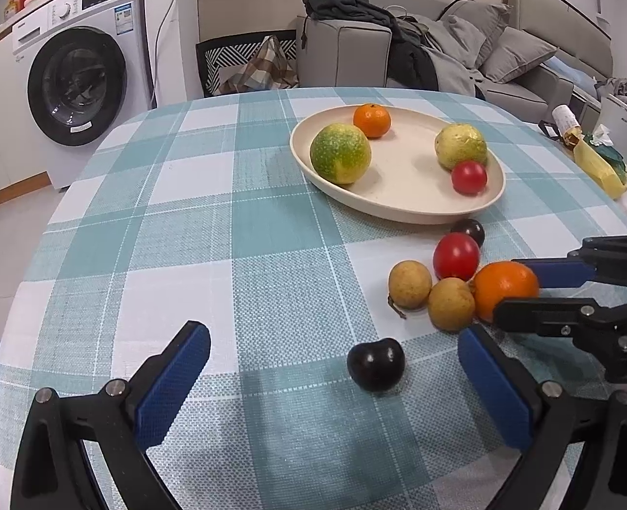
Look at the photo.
<question>In the actual world, the point at (555, 339) is how far from the point at (322, 80)? Round it. Reply in plain English.</question>
<answer>That's roughly 115cm.</answer>
<question>From this vantage point, how far off is the point at (408, 23)? Round it. Reply in plain English.</question>
<answer>Depth: 103cm.</answer>
<question>the point at (520, 273) further from lens than the point at (481, 66)
Reply YES or NO.</question>
<answer>NO.</answer>
<question>Which is nearer to us in this shot, the point at (322, 80) or the point at (203, 455)? Reply in plain English.</question>
<answer>The point at (203, 455) is closer.</answer>
<question>Could you estimate how far the point at (434, 354) is from the camera? Round it. Reply in plain English.</question>
<answer>Close to 17cm.</answer>
<question>What's the camera depth reading for the point at (555, 339)? Round it. Reply in plain English.</question>
<answer>Somewhere near 17cm.</answer>
<question>What's the 3D distance the point at (434, 354) to the point at (203, 455)? Round it. Reply in plain English.</question>
<answer>Straight line: 15cm.</answer>
